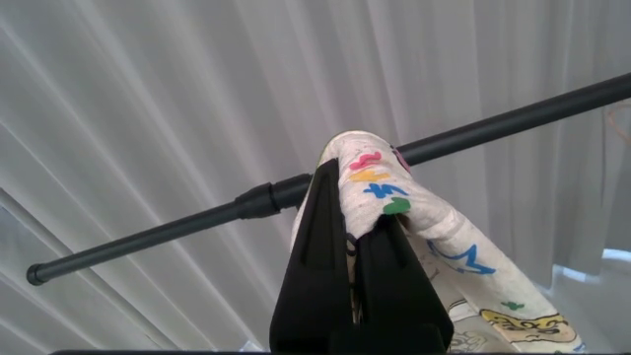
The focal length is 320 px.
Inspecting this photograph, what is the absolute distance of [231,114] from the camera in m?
0.887

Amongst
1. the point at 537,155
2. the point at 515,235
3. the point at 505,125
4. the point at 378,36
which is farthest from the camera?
the point at 515,235

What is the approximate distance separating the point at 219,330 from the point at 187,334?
14.5cm

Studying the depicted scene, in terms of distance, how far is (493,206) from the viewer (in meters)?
1.118

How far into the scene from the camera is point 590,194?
1.070 meters

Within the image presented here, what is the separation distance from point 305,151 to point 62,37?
67.1 cm

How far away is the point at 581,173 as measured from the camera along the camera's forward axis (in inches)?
40.55

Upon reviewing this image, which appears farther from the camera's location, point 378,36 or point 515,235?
point 515,235

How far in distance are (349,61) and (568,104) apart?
59.7 centimetres

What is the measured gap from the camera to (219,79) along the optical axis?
83.0cm

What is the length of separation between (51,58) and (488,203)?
1.356 metres

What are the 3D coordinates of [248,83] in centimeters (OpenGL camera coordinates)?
(-17.4, 25.5, -84.6)

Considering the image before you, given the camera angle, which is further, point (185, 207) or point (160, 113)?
point (185, 207)

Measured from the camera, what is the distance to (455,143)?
1.016 feet

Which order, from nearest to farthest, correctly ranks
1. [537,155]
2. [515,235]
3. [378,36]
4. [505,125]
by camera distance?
[505,125], [378,36], [537,155], [515,235]

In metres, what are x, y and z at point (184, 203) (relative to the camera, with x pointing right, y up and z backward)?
(-0.426, -0.080, -1.045)

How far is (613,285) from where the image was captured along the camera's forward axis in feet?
3.968

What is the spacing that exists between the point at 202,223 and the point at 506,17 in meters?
0.855

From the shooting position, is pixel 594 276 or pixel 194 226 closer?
pixel 194 226

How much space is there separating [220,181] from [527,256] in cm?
120.4

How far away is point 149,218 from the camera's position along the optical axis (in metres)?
1.054

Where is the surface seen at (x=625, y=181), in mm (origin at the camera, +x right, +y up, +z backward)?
(1020, -9, -1039)

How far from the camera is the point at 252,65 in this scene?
0.822 m
